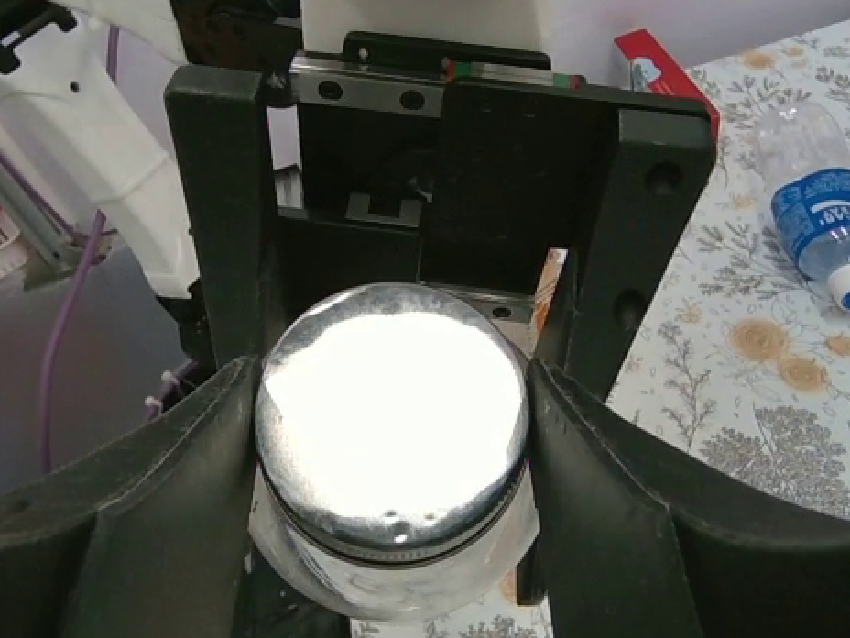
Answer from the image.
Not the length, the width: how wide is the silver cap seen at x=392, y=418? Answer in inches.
1.9
